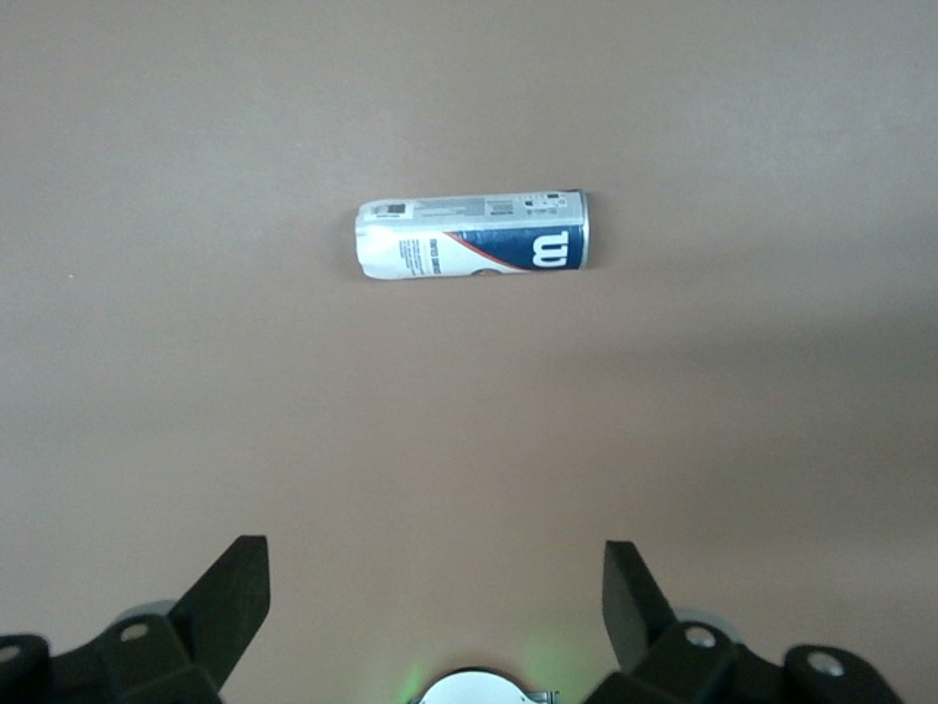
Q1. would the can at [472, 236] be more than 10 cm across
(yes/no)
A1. No

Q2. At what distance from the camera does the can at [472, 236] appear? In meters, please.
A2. 0.506 m

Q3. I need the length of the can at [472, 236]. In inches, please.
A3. 8.3 in

